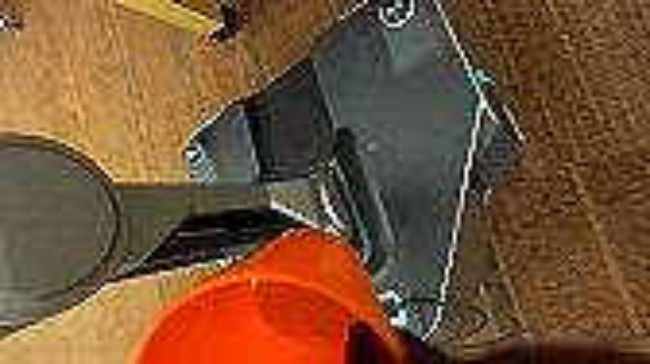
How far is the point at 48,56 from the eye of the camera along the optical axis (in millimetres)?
1845

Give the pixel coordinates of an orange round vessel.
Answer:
[272, 307]

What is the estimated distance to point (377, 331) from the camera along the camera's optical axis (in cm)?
11.6

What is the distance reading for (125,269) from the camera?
0.989 ft

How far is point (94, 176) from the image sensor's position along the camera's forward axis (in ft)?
0.868

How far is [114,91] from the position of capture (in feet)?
4.944

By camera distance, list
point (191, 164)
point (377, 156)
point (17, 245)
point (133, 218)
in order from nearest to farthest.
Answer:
point (17, 245) < point (133, 218) < point (377, 156) < point (191, 164)

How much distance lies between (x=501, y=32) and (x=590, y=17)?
146 mm

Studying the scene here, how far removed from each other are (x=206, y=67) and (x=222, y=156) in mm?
549

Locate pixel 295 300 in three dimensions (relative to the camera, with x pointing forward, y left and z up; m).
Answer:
(0.176, 0.014, -0.060)

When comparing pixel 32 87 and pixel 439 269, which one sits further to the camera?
pixel 32 87

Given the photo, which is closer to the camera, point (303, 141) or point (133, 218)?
point (133, 218)

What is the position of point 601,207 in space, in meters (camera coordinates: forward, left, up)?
(0.646, -0.515, -0.047)

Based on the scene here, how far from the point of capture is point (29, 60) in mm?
1985

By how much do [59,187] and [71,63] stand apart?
1.892 metres

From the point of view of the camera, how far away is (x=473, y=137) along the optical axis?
1.535ft

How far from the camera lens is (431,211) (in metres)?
0.497

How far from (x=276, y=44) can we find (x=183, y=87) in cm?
44.0
